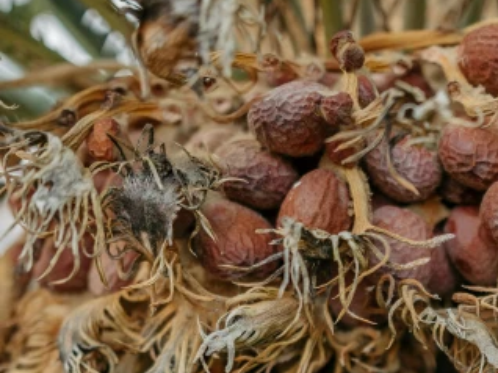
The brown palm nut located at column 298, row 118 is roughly 1.1 inches across.
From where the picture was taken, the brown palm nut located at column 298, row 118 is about 20.4 inches away.
